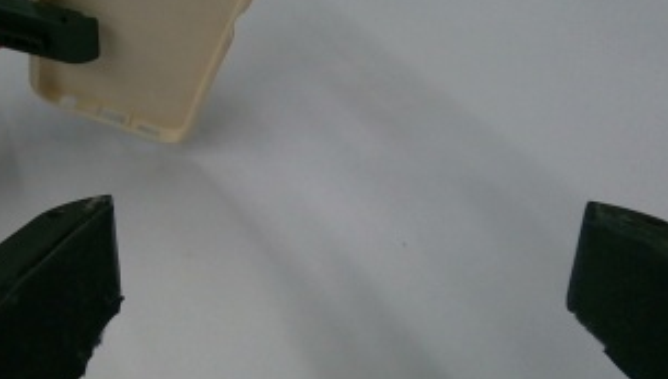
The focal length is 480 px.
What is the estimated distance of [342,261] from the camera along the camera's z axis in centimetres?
22.1

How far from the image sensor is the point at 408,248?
220 millimetres

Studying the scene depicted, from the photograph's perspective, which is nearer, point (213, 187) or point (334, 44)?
point (213, 187)

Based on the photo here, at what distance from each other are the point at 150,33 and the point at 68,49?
34mm

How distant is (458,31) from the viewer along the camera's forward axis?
292 mm

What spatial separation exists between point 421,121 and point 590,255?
179mm

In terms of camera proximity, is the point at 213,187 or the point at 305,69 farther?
the point at 305,69

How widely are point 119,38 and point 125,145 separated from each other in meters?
0.096

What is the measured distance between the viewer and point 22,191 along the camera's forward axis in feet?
0.907

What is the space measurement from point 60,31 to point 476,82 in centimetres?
20.8

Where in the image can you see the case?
(150, 14)

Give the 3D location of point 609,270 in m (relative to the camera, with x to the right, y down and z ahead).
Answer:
(0.045, 0.013, 0.082)

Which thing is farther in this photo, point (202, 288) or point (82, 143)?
point (82, 143)

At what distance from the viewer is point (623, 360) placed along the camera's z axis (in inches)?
3.21

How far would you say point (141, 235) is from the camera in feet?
0.804

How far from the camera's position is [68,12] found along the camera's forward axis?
0.604 ft

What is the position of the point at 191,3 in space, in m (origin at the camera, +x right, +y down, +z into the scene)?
(-0.058, -0.076, 0.188)

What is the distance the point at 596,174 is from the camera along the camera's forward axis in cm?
22.7
